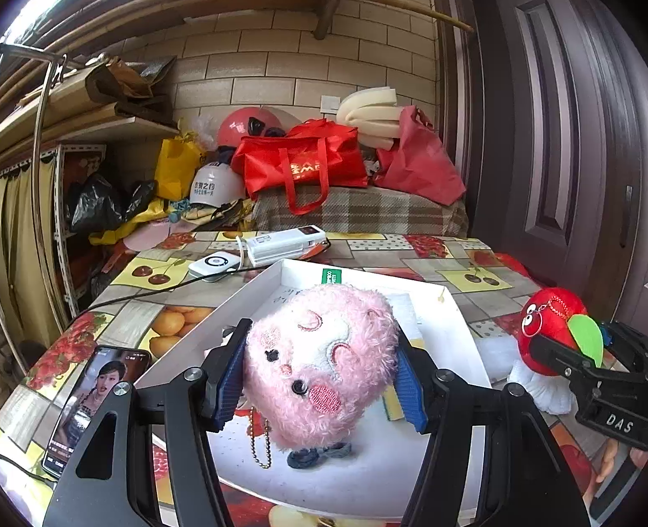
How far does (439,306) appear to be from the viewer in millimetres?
332

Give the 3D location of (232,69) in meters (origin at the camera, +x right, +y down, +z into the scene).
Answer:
(-0.394, -0.848, 0.832)

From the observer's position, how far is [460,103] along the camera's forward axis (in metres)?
0.781

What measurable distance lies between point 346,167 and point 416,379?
2.445ft

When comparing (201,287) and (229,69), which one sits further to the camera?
(229,69)

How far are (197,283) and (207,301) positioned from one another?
5.7 centimetres

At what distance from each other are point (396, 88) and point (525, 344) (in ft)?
3.982

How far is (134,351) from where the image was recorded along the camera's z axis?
189 mm

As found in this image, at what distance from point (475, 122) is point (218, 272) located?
39.25 inches

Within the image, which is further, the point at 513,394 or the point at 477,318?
the point at 477,318

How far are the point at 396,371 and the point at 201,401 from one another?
0.234 ft

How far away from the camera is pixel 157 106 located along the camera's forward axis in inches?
28.48

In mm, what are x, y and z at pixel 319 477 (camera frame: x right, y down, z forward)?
(-1, 137, 122)

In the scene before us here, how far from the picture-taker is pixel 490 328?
1.015 feet

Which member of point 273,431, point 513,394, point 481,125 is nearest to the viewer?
point 513,394

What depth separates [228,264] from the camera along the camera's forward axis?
0.410 meters

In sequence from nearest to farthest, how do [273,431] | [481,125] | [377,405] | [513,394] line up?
1. [513,394]
2. [273,431]
3. [377,405]
4. [481,125]

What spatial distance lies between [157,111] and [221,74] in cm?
32.4

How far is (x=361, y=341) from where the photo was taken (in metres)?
0.089

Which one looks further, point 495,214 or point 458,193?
point 495,214

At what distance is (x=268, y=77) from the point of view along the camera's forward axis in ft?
2.874

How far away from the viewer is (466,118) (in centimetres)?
77.3

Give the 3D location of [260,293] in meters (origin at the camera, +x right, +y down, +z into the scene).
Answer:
(-0.080, 0.038, 0.314)
